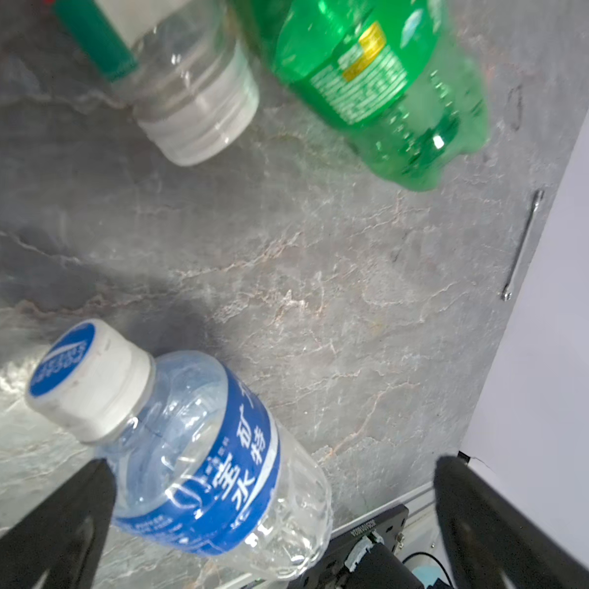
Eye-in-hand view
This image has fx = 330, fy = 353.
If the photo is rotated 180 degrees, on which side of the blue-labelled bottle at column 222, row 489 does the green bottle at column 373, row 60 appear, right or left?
left
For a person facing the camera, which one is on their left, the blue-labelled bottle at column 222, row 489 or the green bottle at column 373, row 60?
the green bottle
